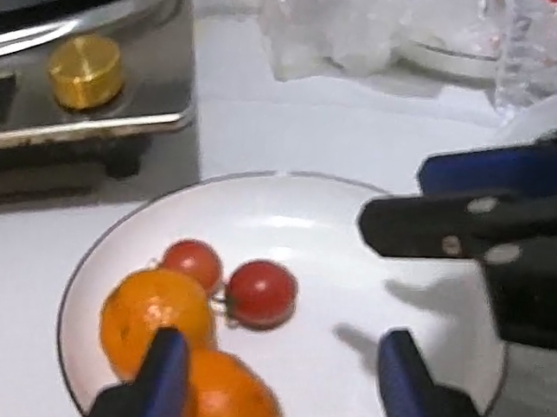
If a robot mixed up left and right and fetched what it thought was the right one of the small red fruit @ (261, 294) and the orange @ (145, 302) in this image, which would it bring, the orange @ (145, 302) or the small red fruit @ (261, 294)? the orange
In a list sorted by increasing x-coordinate, would an object exactly at the image centre come before or after the orange @ (145, 302)? after
